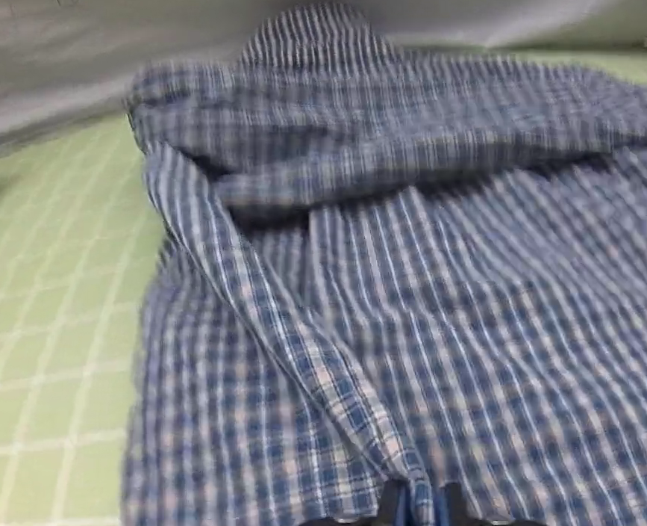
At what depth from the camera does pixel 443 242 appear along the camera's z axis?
0.296 m

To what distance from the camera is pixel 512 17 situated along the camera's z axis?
1.932 feet

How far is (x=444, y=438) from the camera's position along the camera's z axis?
0.208 metres

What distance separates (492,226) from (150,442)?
0.220 meters

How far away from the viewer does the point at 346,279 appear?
0.290m

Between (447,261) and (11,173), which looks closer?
(447,261)

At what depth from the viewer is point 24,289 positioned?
379mm

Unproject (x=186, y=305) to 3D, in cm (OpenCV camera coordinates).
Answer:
(-7.3, 2.0, 29.0)

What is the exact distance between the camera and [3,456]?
0.259 m

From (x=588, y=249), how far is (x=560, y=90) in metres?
0.221

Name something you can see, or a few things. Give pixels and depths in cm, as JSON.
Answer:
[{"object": "checked shirt", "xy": [564, 317], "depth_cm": 25.3}]

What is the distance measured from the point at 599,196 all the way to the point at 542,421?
0.185 meters

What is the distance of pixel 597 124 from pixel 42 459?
0.415 m

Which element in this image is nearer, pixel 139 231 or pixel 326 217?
pixel 326 217

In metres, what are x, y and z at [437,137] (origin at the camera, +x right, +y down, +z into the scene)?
(0.070, -0.081, 0.344)

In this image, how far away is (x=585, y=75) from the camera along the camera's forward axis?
0.466 m

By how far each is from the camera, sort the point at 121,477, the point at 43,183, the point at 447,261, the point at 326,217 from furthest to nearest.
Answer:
1. the point at 43,183
2. the point at 326,217
3. the point at 447,261
4. the point at 121,477

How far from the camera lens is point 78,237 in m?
0.416
